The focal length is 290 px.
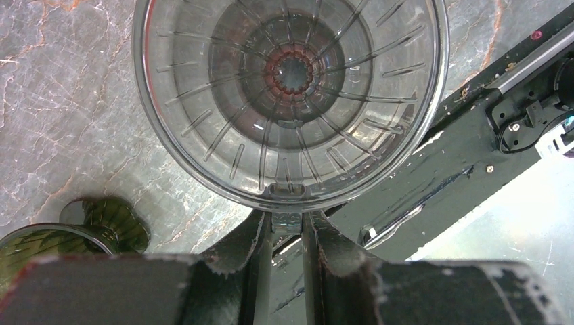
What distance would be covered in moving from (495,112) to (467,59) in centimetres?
6.9

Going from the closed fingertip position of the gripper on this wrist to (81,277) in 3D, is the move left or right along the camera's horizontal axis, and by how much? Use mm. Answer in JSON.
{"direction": "left", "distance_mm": 21}

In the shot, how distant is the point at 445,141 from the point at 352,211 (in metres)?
0.14

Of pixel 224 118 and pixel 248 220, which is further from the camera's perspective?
pixel 224 118

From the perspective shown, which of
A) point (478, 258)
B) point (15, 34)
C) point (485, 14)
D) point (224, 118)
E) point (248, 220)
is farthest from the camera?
point (478, 258)

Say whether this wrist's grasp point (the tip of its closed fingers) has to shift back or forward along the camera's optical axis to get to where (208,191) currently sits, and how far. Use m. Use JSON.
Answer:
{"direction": "forward", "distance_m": 0.175}

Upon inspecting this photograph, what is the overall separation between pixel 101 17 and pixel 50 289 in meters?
0.32

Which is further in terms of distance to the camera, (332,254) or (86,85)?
(86,85)

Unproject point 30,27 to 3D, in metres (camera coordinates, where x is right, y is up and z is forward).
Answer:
(-0.238, 0.124, 0.265)

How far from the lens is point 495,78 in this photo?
0.34m

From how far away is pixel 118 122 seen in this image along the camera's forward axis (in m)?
0.29

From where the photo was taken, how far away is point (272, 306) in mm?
366

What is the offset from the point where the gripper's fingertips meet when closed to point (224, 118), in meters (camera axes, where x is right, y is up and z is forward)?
(-0.033, 0.042, 0.001)

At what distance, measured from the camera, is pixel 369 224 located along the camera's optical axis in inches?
13.94

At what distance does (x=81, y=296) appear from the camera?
0.03 meters

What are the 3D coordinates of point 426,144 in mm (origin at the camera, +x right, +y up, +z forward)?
(157, 22, 339)

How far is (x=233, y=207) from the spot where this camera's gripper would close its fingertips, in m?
0.20

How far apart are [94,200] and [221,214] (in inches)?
5.31

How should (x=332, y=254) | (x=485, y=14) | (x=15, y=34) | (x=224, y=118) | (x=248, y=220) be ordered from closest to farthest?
(x=332, y=254) < (x=248, y=220) < (x=224, y=118) < (x=15, y=34) < (x=485, y=14)

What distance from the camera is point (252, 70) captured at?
164 millimetres

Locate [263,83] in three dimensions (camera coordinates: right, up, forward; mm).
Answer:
(-16, 46, 169)

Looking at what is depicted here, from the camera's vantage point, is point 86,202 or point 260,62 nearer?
point 260,62

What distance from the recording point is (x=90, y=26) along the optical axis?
0.27 m

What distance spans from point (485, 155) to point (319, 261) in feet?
1.19

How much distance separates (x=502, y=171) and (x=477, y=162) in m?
0.04

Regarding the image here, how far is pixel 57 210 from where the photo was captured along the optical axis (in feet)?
1.01

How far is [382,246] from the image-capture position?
0.36 meters
